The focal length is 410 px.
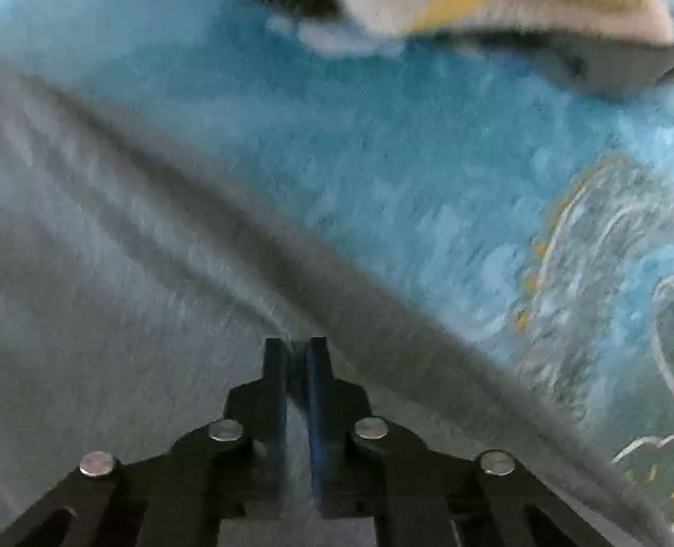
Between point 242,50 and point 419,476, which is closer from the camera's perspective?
point 419,476

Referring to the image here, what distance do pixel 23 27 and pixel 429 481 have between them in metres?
0.385

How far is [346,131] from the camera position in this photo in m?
0.187

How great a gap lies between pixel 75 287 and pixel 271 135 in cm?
11.8

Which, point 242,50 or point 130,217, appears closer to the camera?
point 130,217

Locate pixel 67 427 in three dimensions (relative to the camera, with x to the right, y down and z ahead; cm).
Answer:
(-11.5, 7.0, 14.2)

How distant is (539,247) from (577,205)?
0.035 meters

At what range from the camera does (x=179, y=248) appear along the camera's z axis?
160 millimetres

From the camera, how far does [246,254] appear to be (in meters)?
0.160

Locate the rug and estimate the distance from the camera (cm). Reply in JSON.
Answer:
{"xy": [425, 160], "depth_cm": 18.3}

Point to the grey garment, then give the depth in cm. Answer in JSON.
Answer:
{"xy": [58, 253], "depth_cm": 16.3}

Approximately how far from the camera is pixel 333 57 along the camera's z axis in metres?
0.199

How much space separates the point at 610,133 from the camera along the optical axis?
0.190 meters

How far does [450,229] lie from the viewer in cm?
17.5

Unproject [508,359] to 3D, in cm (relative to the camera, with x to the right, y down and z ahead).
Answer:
(7.4, 3.7, 16.2)

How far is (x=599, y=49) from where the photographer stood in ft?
0.529

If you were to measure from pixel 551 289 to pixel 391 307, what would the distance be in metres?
0.077

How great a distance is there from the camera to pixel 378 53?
200 millimetres

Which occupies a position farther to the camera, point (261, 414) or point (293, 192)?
point (293, 192)
